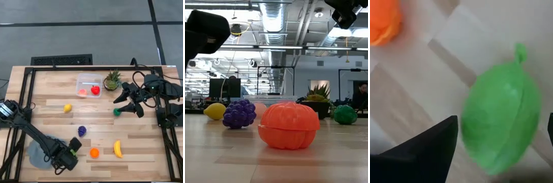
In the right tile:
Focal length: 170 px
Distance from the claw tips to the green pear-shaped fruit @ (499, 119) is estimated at 1.8 cm.
